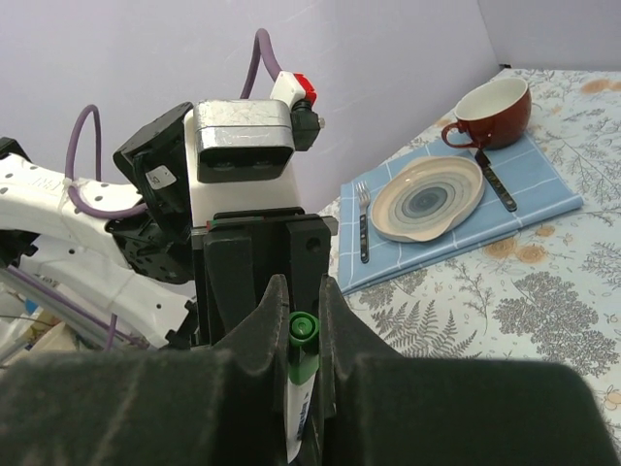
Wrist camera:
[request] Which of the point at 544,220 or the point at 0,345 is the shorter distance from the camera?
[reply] the point at 544,220
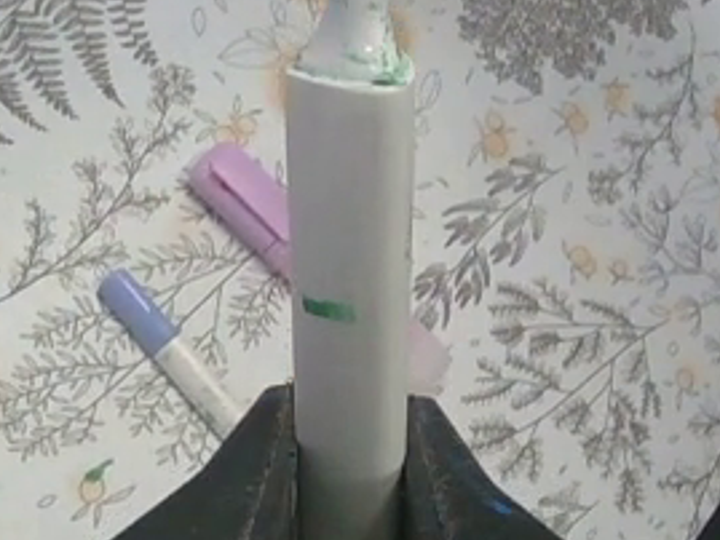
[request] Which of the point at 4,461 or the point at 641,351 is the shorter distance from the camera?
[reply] the point at 4,461
